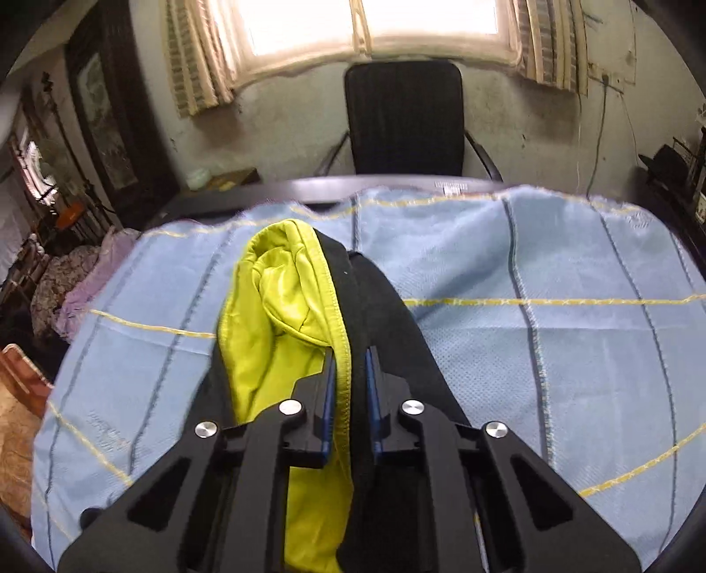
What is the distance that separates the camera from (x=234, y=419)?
0.130 metres

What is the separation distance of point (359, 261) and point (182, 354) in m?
0.167

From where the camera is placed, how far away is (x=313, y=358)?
0.142 metres

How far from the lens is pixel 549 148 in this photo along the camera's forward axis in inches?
29.61

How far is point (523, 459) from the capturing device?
50mm

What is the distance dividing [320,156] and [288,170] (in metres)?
0.171

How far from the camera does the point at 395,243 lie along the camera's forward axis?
22.4 cm

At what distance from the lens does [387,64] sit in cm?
69.3

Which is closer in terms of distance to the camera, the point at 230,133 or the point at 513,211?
the point at 513,211

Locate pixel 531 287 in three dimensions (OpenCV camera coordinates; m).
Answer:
(0.147, -0.001, 0.185)

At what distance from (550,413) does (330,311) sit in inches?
5.95

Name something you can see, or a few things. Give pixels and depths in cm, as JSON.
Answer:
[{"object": "black chair", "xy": [403, 119], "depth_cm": 81.5}]

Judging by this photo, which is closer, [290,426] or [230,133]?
[290,426]

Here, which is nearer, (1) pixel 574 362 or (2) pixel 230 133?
(1) pixel 574 362

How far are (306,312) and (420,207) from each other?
0.172 m

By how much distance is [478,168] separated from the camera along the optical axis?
2.986ft

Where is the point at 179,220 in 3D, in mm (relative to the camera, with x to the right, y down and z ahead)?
(-264, -104, 349)

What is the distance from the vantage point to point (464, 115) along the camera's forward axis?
2.607 feet
